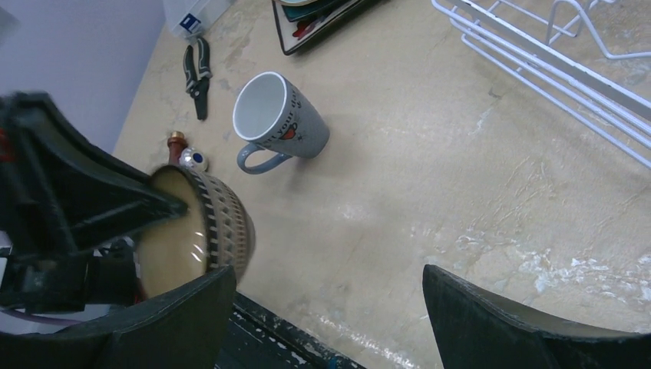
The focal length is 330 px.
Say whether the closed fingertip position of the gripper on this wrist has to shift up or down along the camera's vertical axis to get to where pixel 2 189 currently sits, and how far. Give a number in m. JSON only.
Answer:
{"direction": "up", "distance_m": 0.036}

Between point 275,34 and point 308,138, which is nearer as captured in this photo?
point 308,138

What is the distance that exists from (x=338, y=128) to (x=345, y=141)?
0.74 inches

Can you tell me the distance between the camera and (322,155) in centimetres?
36.8

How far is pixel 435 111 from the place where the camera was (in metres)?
0.309

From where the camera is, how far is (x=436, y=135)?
302 millimetres

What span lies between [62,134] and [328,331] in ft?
0.854

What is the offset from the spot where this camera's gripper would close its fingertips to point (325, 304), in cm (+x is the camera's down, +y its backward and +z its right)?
(7.5, -17.3, -0.3)

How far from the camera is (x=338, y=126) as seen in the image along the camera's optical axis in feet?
1.200

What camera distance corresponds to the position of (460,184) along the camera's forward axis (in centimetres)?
27.9

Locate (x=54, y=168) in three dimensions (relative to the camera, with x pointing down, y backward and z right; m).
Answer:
(-0.012, -0.203, -0.170)

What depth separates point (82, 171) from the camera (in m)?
0.209

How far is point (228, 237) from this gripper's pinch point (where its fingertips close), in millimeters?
87

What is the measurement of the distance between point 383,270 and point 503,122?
0.161 meters

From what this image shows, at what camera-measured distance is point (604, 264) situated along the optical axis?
0.216 meters

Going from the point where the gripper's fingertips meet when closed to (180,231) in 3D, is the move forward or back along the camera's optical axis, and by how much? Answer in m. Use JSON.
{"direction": "forward", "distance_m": 0.077}

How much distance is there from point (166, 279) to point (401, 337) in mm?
187

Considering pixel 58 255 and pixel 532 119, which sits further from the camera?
pixel 532 119

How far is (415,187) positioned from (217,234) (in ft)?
0.585

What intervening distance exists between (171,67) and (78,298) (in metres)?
0.425

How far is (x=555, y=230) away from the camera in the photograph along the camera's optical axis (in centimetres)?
23.5

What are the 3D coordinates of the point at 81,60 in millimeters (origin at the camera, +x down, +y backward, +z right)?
(-237, -608, -462)

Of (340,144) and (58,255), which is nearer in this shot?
(58,255)

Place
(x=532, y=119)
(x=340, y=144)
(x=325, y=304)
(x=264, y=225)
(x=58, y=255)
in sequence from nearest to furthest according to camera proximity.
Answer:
(x=58, y=255) → (x=532, y=119) → (x=325, y=304) → (x=340, y=144) → (x=264, y=225)

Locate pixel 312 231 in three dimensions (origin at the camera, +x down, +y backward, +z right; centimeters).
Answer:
(4.4, -35.0, -2.0)

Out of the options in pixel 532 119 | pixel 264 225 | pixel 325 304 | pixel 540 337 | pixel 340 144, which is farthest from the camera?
pixel 264 225

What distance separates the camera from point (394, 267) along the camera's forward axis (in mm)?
292
